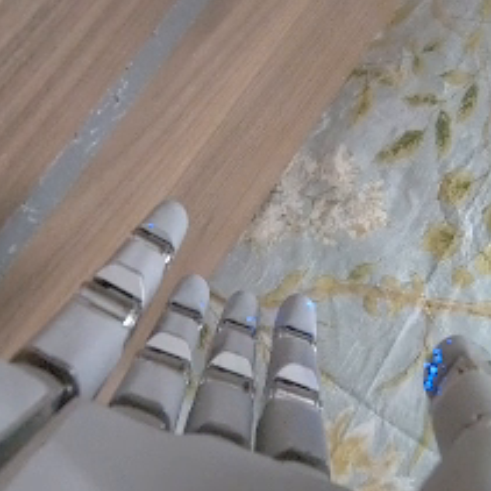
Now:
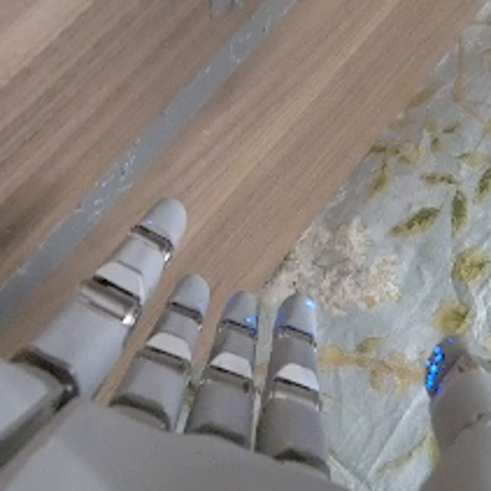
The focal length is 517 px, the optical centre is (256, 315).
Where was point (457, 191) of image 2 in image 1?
[440, 112]
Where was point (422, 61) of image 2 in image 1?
out of view
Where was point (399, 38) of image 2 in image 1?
out of view
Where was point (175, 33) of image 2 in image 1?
out of view
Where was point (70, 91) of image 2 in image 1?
[63, 10]
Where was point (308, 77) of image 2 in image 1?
out of view
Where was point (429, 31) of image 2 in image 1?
out of view
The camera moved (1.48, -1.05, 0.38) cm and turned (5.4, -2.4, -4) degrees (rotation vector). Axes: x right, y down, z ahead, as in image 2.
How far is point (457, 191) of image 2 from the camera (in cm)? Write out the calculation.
Same point in image 1: (440, 112)
Lens distortion: small, but non-square pixels can throw off triangulation
Depth: about 49.1 cm
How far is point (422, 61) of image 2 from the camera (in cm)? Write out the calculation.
Same point in image 1: out of view, so can't triangulate
Depth: about 52.5 cm
